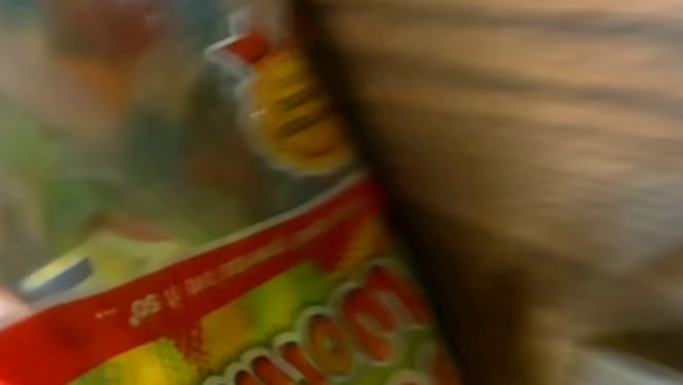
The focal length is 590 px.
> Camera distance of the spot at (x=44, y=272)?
Approximately 9 cm.
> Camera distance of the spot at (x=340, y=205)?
Approximately 11 cm.
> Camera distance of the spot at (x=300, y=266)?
Approximately 10 cm.
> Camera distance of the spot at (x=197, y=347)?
Approximately 9 cm.
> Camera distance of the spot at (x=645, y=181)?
Approximately 8 cm.
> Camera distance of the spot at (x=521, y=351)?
Approximately 11 cm.
